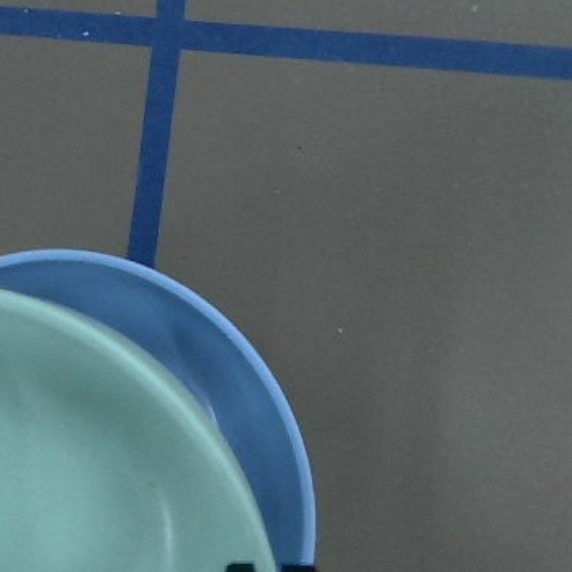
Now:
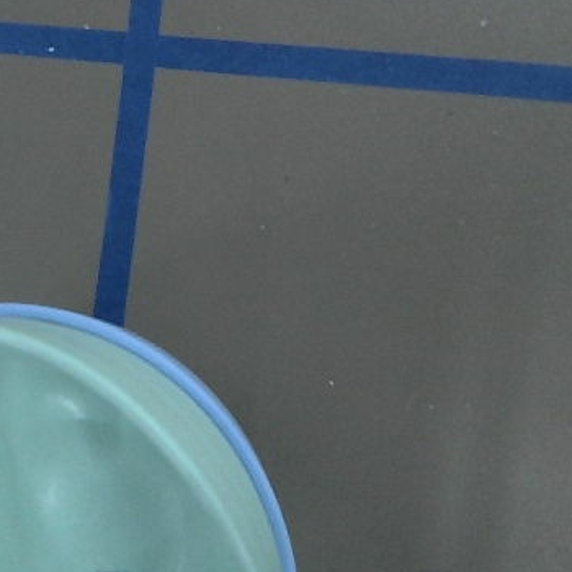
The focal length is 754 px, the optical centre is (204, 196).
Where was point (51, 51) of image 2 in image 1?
[86, 35]
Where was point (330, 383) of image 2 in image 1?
[340, 331]
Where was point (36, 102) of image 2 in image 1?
[72, 81]
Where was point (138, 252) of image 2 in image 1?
[165, 215]
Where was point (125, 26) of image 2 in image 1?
[153, 13]
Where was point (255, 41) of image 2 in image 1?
[271, 25]
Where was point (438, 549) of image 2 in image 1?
[436, 478]
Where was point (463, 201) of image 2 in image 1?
[457, 167]
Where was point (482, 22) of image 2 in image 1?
[474, 7]
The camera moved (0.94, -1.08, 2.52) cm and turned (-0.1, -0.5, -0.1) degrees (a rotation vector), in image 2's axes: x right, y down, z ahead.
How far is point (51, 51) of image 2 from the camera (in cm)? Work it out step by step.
In image 1: (86, 35)
Lens distortion: small
Corrected for the turn = (86, 35) rotated by (0.1, 0.5, 0.1) degrees = (93, 34)
Disparity in x = 93 - 51 = 42 px
Pixels from centre = 93 - 204 = -111 px
Depth = (focal length * move right - pixels from centre * move ahead) / disparity = (754 * 0.94 - (-111) * 2.52) / 42 = (708.76 - (-279.72)) / 42 = 988.48 / 42 = 23.5 cm
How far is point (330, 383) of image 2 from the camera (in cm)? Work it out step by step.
In image 1: (340, 331)
Lens distortion: small
Corrected for the turn = (340, 331) rotated by (0.1, 0.5, 0.1) degrees = (347, 330)
Disparity in y = 330 - 383 = -53 px
Pixels from centre = 330 - 196 = 134 px
Depth = (focal length * move down - pixels from centre * move ahead) / disparity = (754 * (-1.08) - 134 * 2.52) / (-53) = (-814.32 - 337.68) / (-53) = -1152 / (-53) = 21.7 cm
